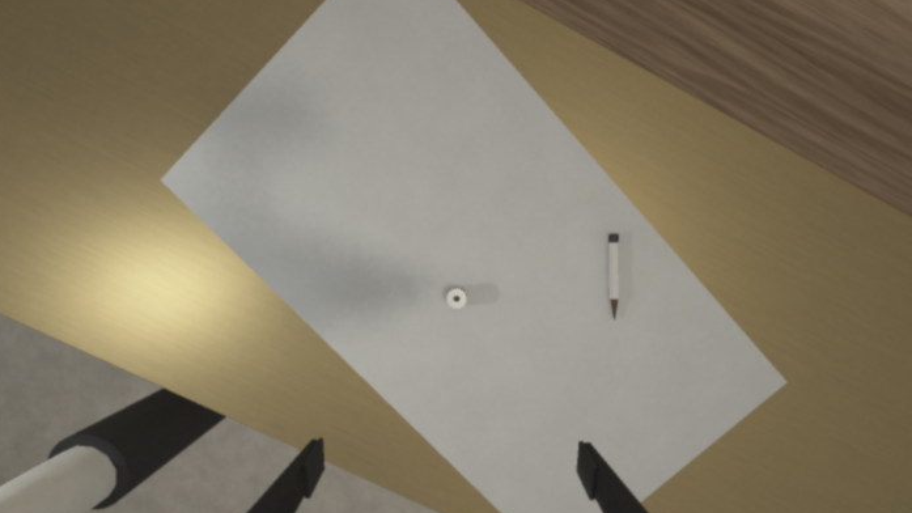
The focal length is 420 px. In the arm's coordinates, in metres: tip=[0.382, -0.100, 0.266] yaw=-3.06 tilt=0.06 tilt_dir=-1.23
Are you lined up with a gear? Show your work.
Gear: pixel (457, 300)
Spot straight below the gripper: (458, 306)
Error right in the image ≈ 0.000 m
Error up in the image ≈ 0.008 m
Image right, in the arm's axes = (cos(yaw), sin(yaw)) = (cos(-3.06), sin(-3.06)) = (-0.997, -0.082)
Image up, in the arm's axes = (-sin(yaw), cos(yaw)) = (0.082, -0.997)
Move = error right × image right + error up × image up = 0.000 × (-0.997, -0.082) + 0.008 × (0.082, -0.997) = (0.001, -0.008) m
New position = tip + move = (0.382, -0.100) + (0.001, -0.008) = (0.383, -0.108) m
Distance to move = √(0.001² + (-0.008)²) = 0.008 m
Lined up (within 0.02 m)? 0.008 < 0.02, so yes
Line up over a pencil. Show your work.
Pencil: pixel (614, 271)
Spot straight below the gripper: (458, 306)
Error right in the image ≈ 0.162 m
Error up in the image ≈ 0.041 m
Image right, in the arm's axes = (cos(yaw), sin(yaw)) = (cos(-3.06), sin(-3.06)) = (-0.997, -0.082)
Image up, in the arm's axes = (-sin(yaw), cos(yaw)) = (0.082, -0.997)
Move = error right × image right + error up × image up = 0.162 × (-0.997, -0.082) + 0.041 × (0.082, -0.997) = (-0.158, -0.054) m
New position = tip + move = (0.382, -0.100) + (-0.158, -0.054) = (0.224, -0.154) m
Distance to move = √((-0.158)² + (-0.054)²) = 0.167 m
Lined up before moving (within 0.02 m)? 0.167 ≥ 0.02, so no
